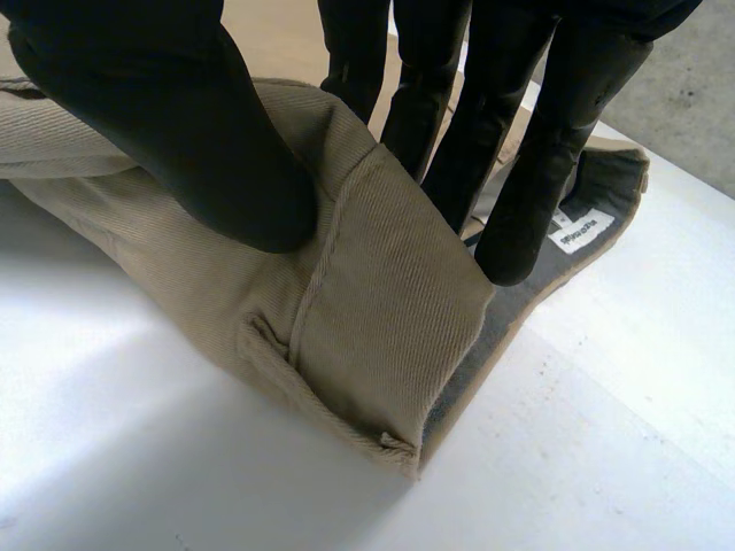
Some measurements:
What is the distance between the camera and point [193, 379]? Answer in a sentence. Answer: In camera coordinates, point [193, 379] has a depth of 13.6 centimeters.
Which of point [52, 434] or point [600, 448] is the shorter distance from the camera? Answer in a sentence. Answer: Checking point [52, 434] against point [600, 448], the one with less depth is point [52, 434].
Roughly how far is point [52, 434] from point [662, 181] in the actual scene? Answer in a sentence. Answer: The real-world distance between point [52, 434] and point [662, 181] is approximately 57.7 centimeters.
What is the depth value of point [662, 181]? Answer in a sentence. Answer: Measured from the camera, point [662, 181] is 49.5 centimeters away.
Of the two, point [704, 396] and point [706, 315], which is closest to the camera? Answer in a sentence. Answer: Checking point [704, 396] against point [706, 315], the one with less depth is point [704, 396].
How much is the distance from point [600, 448] to point [706, 315]? Answer in a sentence. Answer: The direct distance between point [600, 448] and point [706, 315] works out to 17.3 centimeters.
What's the distance from my viewpoint to point [552, 533]? Answer in a sentence. Answer: The camera sees point [552, 533] at a depth of 13.4 centimeters.
What distance is there between point [552, 533] and point [704, 396]? Answer in a sentence. Answer: The segment joining point [552, 533] and point [704, 396] has a length of 13.3 centimeters.
